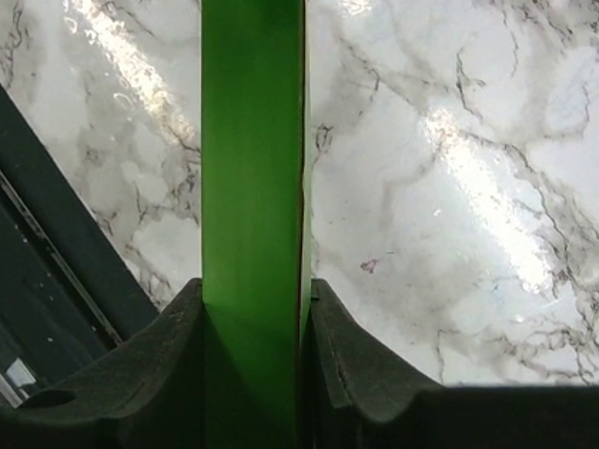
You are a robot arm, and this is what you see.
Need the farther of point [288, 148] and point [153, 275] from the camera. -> Point [153, 275].
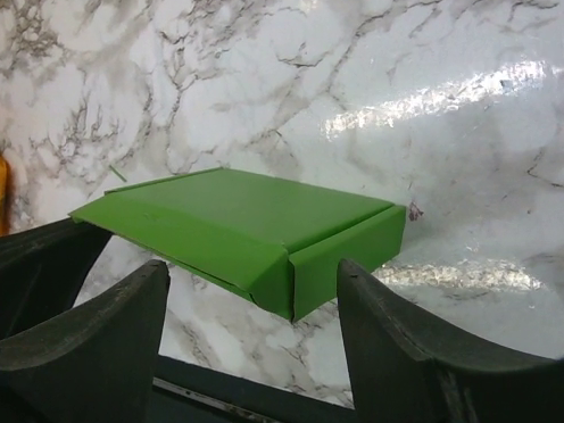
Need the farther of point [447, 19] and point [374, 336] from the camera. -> Point [447, 19].
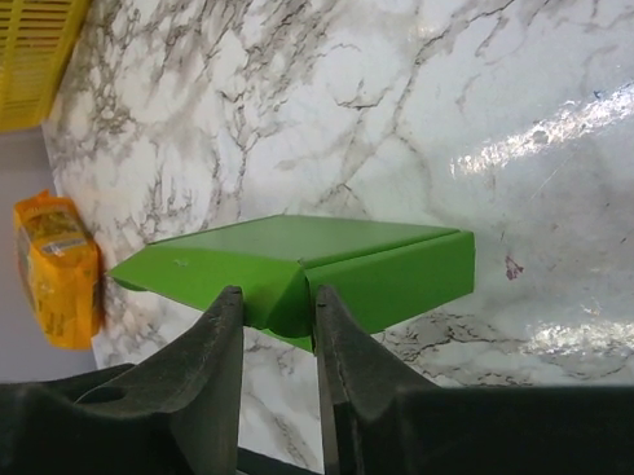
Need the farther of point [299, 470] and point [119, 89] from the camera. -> Point [119, 89].
